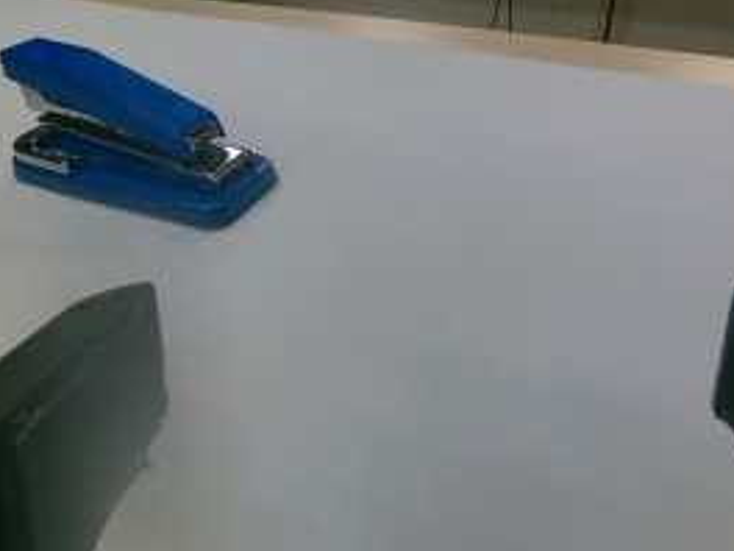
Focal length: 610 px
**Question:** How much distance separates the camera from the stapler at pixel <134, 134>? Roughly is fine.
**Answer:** 26 centimetres

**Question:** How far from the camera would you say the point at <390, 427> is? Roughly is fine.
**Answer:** 18 centimetres

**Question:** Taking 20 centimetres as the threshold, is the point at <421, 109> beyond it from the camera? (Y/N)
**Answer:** Y

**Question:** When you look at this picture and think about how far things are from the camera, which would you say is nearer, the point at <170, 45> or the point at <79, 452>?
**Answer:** The point at <79, 452>

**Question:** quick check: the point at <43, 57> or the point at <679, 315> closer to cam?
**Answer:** The point at <679, 315>

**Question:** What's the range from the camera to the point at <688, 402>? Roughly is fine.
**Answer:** 18 centimetres

